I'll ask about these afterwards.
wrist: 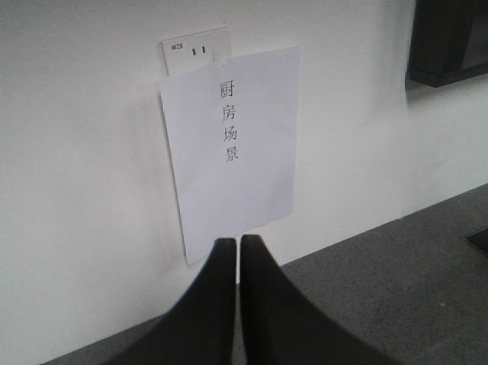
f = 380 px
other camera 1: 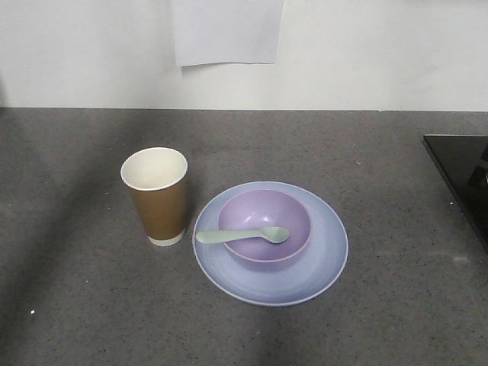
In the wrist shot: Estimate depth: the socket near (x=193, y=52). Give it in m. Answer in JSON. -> {"answer_m": 0.454}
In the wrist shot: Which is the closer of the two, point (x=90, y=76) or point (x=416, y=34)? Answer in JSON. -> {"answer": "point (x=90, y=76)"}
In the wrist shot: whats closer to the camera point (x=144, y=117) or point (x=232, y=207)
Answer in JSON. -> {"answer": "point (x=144, y=117)"}
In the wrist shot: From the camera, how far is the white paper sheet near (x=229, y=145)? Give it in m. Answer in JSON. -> {"answer_m": 0.526}
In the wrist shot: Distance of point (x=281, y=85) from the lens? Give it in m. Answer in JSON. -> {"answer_m": 0.524}
